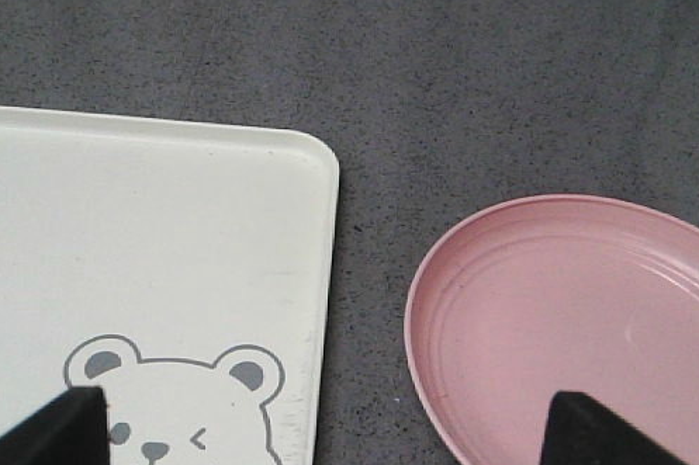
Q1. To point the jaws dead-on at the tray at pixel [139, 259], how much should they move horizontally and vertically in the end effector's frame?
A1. left by 101mm; down by 62mm

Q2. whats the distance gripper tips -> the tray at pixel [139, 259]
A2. 280mm

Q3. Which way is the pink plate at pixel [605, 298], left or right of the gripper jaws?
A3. right

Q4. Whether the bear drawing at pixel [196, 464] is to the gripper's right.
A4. no

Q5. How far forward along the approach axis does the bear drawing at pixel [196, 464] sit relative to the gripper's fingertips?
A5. 153mm

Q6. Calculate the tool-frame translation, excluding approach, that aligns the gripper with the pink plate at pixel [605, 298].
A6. right by 147mm; down by 78mm

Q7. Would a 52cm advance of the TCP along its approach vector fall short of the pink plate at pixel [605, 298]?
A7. no

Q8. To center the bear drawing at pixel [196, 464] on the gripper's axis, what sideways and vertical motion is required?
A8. left by 58mm; down by 120mm

